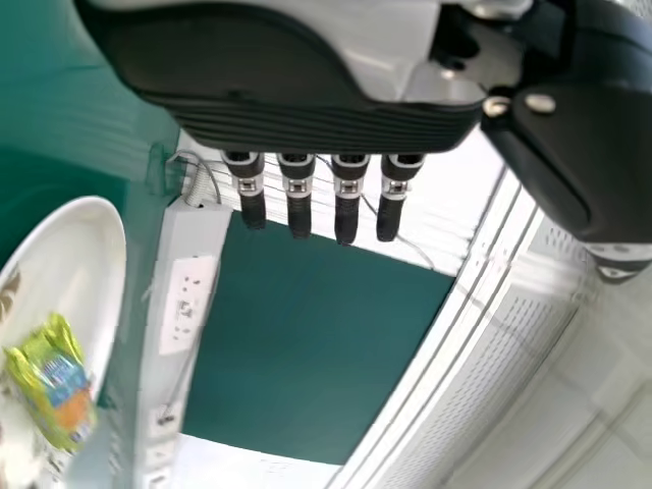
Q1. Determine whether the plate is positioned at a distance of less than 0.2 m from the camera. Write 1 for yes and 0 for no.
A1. 0

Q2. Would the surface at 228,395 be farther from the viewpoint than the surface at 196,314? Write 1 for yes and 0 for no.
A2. 1

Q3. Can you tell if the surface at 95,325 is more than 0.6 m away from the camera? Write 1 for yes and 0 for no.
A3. 0

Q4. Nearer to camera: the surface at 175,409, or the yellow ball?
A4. I don't see any yellow ball in this image.

